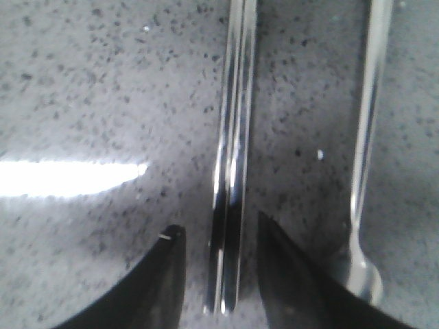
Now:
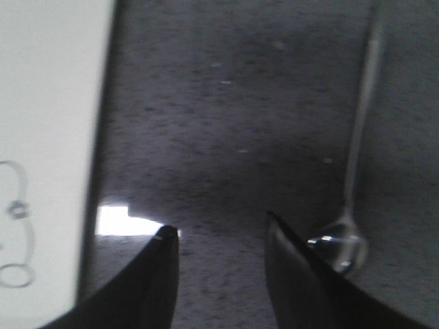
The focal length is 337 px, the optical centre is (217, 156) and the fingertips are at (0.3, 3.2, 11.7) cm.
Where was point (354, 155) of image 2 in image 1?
[361, 145]
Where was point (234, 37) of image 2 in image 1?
out of view
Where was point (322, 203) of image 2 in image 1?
[315, 221]
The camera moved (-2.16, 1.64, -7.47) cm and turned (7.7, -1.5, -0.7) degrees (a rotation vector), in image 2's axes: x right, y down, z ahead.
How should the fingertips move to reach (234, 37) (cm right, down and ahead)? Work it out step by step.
In image 1: out of view, so can't triangulate
Depth by eye ≈ 20.4 cm
Right of the camera = (x − centre x) × depth ÷ focal length = (234 − 217) × 20.4 ÷ 337 = 1.0 cm
Down from the camera = (y − centre y) × depth ÷ focal length = (37 − 156) × 20.4 ÷ 337 = -7.2 cm
Offset = (right, down, depth) − fingertips = (1.0, -7.2, 20.4) − (0.3, 3.2, 11.7) = (0.7, -10.4, 8.7) cm
Between the fingers? no
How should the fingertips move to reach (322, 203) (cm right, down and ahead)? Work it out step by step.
In image 1: (315, 221)
Lens distortion: small
Corrected for the turn = (315, 221) rotated by (-7.7, 1.5, 0.7) degrees = (327, 272)
Shift in y = 272 − 203 = 69 px
Pixels from centre = 272 − 156 = 116 px
Depth = (focal length × move down − pixels from centre × move ahead) ÷ shift = (337 × 1.64 − 116 × (-7.47)) ÷ 69 = (552.68 − (-866.52)) ÷ 69 = 1419.2 ÷ 69 = 20.6 cm
Right of the camera = (x − centre x) × depth ÷ focal length = (322 − 217) × 20.6 ÷ 337 = 6.4 cm
Down from the camera = (y − centre y) × depth ÷ focal length = (203 − 156) × 20.6 ÷ 337 = 2.9 cm
Offset = (right, down, depth) − fingertips = (6.4, 2.9, 20.6) − (0.3, 3.2, 11.7) = (6.1, -0.3, 8.9) cm
Between the fingers? no
